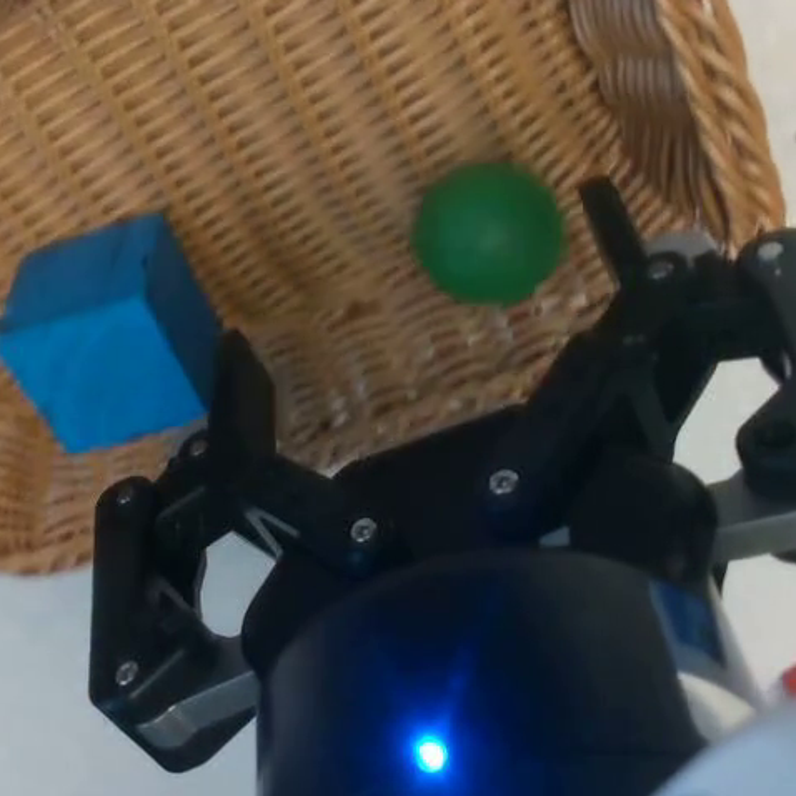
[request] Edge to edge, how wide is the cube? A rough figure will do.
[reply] 7cm
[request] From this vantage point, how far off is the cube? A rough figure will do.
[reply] 29cm
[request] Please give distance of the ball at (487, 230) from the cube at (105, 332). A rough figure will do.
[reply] 11cm
